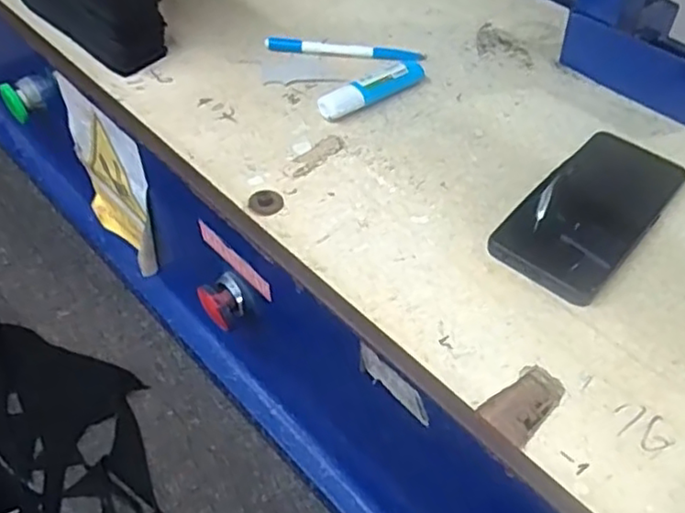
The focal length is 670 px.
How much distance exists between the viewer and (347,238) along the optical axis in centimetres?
43.8

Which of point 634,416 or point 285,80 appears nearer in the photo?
point 634,416

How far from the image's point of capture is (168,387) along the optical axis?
0.694 m

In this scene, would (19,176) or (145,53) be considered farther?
(19,176)

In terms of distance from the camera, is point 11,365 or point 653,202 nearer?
point 653,202

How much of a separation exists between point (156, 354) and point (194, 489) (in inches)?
6.31

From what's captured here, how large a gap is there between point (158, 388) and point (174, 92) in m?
0.311

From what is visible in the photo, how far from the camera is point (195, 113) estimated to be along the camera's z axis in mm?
523

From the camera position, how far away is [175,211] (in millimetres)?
560

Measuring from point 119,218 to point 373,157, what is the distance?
0.910 feet

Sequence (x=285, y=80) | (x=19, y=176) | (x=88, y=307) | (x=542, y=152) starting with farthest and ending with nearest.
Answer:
(x=19, y=176), (x=88, y=307), (x=285, y=80), (x=542, y=152)

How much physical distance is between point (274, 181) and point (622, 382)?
261 millimetres

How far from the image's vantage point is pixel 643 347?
15.13 inches

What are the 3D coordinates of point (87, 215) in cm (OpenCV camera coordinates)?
(-26.1, -4.2, 69.8)

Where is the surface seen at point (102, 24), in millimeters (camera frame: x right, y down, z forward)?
(-187, -182, 530)

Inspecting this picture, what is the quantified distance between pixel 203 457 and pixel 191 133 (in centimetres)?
31.5

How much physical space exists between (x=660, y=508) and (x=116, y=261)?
0.523 meters

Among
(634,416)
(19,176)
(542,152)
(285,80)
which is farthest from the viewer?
(19,176)

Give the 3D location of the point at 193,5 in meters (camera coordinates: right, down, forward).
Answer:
(-0.138, -0.235, 0.630)

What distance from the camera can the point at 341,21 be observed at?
2.067 feet

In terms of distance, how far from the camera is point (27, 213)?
85.9 centimetres

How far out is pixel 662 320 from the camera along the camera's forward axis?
1.306 feet

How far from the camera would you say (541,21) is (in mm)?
646
